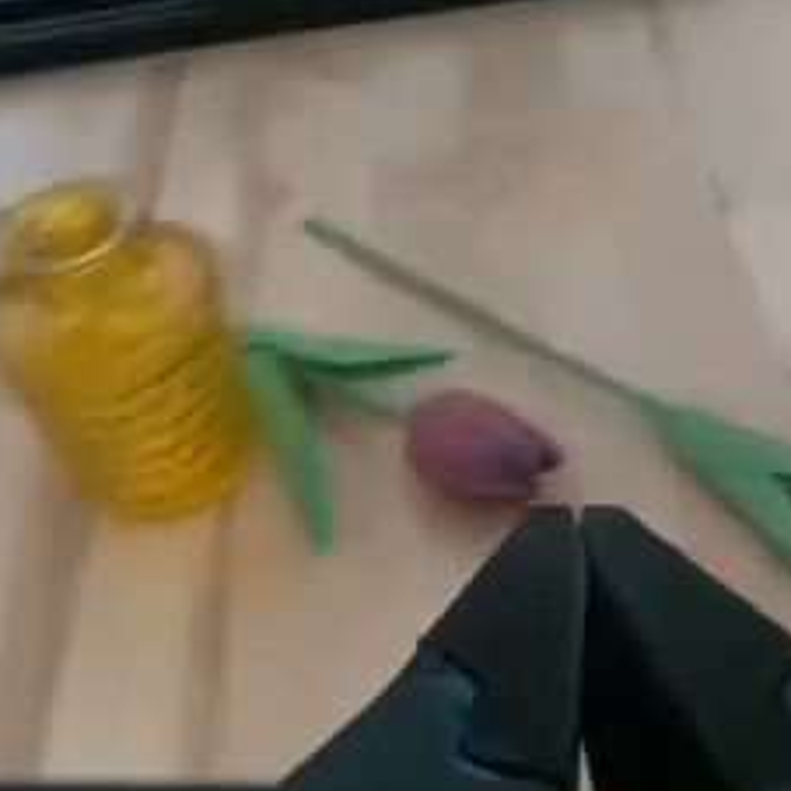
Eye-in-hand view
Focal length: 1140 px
> Say which is more distant from the camera: the broad leaf at [281, 411] or the stem at [320, 225].
The stem
> distance from the stem at [320, 225] to the red tulip at [484, 453]? A rough figure will do.
171 millimetres
> How long is the red tulip, as best you can tell? A rough figure will do.
44 millimetres
> 70 millimetres wide hole, the red tulip pass or not
Yes
